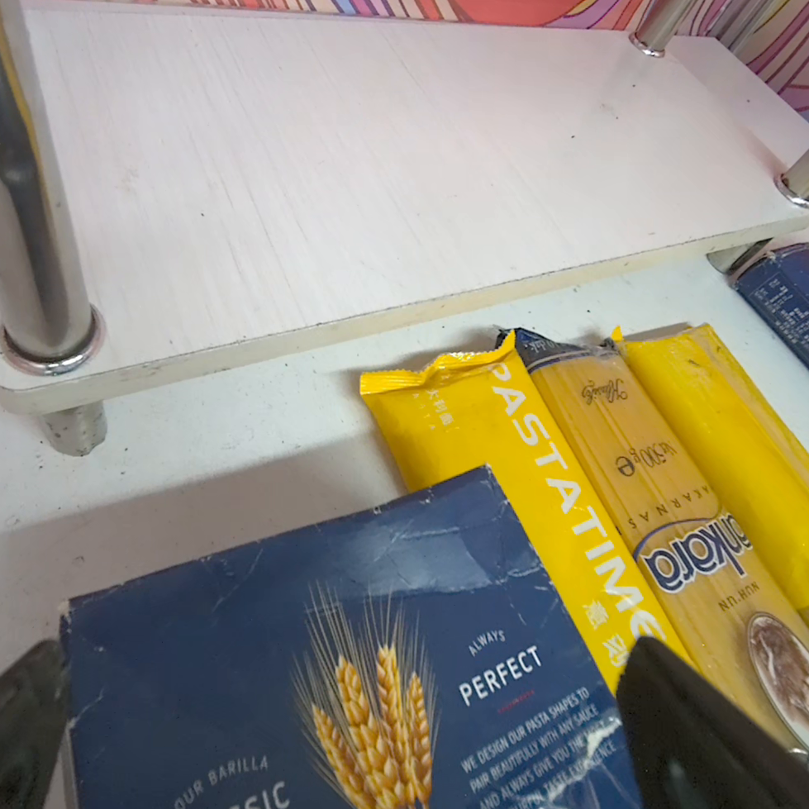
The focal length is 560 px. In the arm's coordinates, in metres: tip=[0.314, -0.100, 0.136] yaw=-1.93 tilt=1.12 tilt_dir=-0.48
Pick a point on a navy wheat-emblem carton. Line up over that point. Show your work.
Navy wheat-emblem carton: at (339, 692)
Where the gripper would land: (280, 723)
Error right in the picture ≈ 0.016 m
Error up in the picture ≈ 0.007 m
Picture right, in the arm's axes = (cos(yaw), sin(yaw)) = (cos(-1.93), sin(-1.93)) = (-0.352, -0.936)
Picture up, in the arm's axes = (-sin(yaw), cos(yaw)) = (0.936, -0.352)
Move = error right · picture right + error up · picture up = 0.016 · (-0.352, -0.936) + 0.007 · (0.936, -0.352) = (0.001, -0.017) m
Target = tip + move = (0.314, -0.100) + (0.001, -0.017) = (0.315, -0.117) m
Distance to move = √(0.001² + (-0.017)²) = 0.017 m
Lined up to begin with (within 0.02 m)? 0.017 < 0.02, so yes
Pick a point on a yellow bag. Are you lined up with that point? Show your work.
Yellow bag: at (460, 416)
Where the gripper would land: (280, 723)
Error right in the picture ≈ 0.081 m
Error up in the picture ≈ 0.116 m
Picture right, in the arm's axes = (cos(yaw), sin(yaw)) = (cos(-1.93), sin(-1.93)) = (-0.352, -0.936)
Picture up, in the arm's axes = (-sin(yaw), cos(yaw)) = (0.936, -0.352)
Move = error right · picture right + error up · picture up = 0.081 · (-0.352, -0.936) + 0.116 · (0.936, -0.352) = (0.080, -0.117) m
Target = tip + move = (0.314, -0.100) + (0.080, -0.117) = (0.394, -0.217) m
Distance to move = √(0.080² + (-0.117)²) = 0.142 m
Lined up (within 0.02 m)? 0.142 ≥ 0.02, so no
